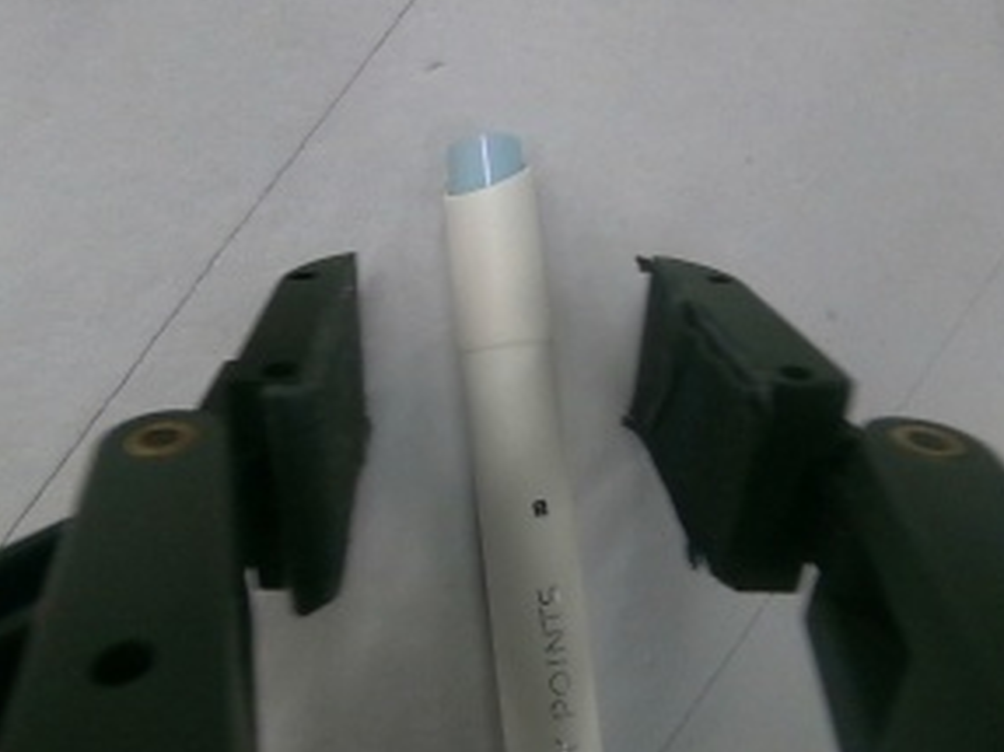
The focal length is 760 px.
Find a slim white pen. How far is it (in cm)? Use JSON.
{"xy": [526, 501], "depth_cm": 9.6}
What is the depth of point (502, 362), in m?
0.10
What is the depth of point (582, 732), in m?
0.10
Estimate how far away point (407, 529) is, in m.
0.11
